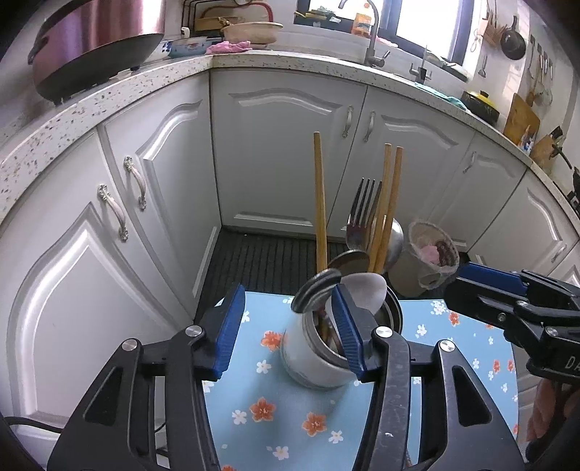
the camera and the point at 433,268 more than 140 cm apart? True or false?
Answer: false
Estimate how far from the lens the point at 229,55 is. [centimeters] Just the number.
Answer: 43.3
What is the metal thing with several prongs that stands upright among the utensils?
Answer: It is a fork-like utensil.
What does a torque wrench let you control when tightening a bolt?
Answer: How much turning force is applied.
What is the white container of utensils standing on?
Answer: A blue flowered cloth.
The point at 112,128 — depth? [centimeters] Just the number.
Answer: 21.4
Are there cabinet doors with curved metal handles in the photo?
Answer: Yes, there are.
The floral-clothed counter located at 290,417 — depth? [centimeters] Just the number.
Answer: 19.6
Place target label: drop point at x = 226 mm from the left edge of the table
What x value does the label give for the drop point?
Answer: The label gives an x value of 226 mm.
